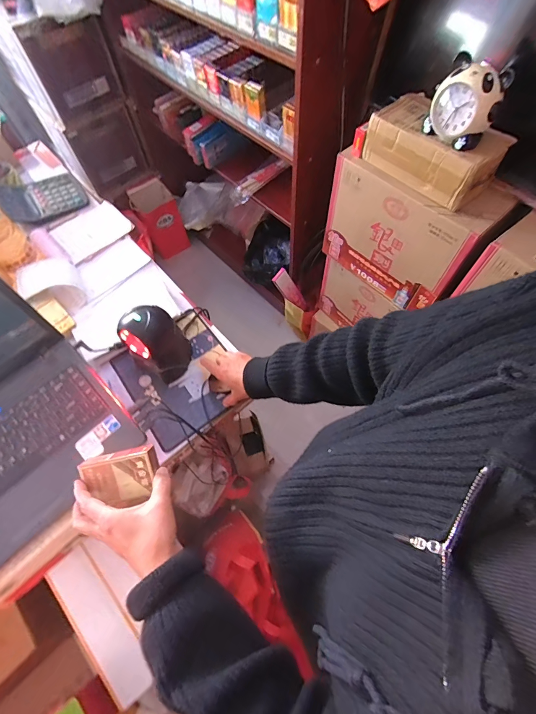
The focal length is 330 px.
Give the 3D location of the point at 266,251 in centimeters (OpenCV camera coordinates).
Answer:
(-0.9, -51.2, 162.2)

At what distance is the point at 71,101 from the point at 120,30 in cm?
32.8

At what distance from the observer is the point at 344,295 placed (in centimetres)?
114.4

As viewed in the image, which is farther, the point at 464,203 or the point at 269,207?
the point at 269,207

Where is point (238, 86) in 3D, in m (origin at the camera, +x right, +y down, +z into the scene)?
(-0.084, -0.780, 0.962)

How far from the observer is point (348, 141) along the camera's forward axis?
0.945m

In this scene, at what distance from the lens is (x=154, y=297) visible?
2.487ft

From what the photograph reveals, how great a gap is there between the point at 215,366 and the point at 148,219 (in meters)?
1.434

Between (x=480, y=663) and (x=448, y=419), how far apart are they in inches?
4.77

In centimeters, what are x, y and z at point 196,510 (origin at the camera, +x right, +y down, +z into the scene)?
(-21.6, 46.2, 100.5)

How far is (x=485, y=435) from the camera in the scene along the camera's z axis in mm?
193

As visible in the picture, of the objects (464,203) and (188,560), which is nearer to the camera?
(188,560)

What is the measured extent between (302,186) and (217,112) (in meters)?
0.381

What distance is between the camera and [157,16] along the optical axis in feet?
3.542

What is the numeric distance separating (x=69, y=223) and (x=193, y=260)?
114.1cm

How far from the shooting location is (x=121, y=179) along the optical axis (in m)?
1.685

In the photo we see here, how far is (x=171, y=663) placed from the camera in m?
0.287

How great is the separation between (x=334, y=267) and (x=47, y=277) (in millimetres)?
799

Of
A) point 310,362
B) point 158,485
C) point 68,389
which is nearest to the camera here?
point 158,485

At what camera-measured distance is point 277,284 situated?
1368 millimetres

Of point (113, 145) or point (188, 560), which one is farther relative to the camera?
point (113, 145)

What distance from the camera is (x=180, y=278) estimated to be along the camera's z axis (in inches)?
79.75

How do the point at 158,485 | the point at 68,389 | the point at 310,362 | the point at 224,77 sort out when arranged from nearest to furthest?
the point at 158,485, the point at 310,362, the point at 68,389, the point at 224,77
